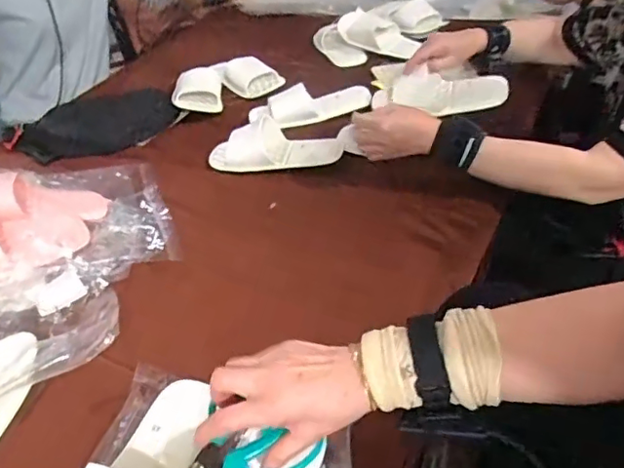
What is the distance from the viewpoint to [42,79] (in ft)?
4.418

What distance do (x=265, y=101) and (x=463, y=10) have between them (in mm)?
988

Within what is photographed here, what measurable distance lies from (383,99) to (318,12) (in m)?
0.641

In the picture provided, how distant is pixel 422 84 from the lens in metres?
0.972

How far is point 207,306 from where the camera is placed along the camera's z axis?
68.1cm

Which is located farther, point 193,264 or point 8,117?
point 8,117

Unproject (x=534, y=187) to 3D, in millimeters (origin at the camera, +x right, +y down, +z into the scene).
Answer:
(313, -65, 772)

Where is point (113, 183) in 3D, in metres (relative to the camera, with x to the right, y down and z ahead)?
(-0.328, -0.083, 0.908)

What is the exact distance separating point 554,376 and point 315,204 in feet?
1.554

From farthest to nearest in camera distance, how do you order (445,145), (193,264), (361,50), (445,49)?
(361,50)
(445,49)
(445,145)
(193,264)

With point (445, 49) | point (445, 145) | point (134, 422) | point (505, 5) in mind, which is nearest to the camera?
point (134, 422)

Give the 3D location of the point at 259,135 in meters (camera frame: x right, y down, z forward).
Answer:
(-0.089, -0.169, 0.937)

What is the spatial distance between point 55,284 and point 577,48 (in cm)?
96.9

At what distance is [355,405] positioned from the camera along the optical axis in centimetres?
43.3

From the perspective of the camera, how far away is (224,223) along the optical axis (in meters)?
0.786

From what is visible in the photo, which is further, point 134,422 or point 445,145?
point 445,145

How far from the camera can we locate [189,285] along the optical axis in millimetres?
696

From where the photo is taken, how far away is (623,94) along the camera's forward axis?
3.486 feet

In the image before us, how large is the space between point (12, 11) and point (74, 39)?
0.162 metres

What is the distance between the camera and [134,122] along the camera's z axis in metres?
1.040

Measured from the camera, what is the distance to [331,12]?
1.483 meters

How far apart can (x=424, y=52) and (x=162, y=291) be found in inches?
24.38

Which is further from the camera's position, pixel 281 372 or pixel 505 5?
pixel 505 5
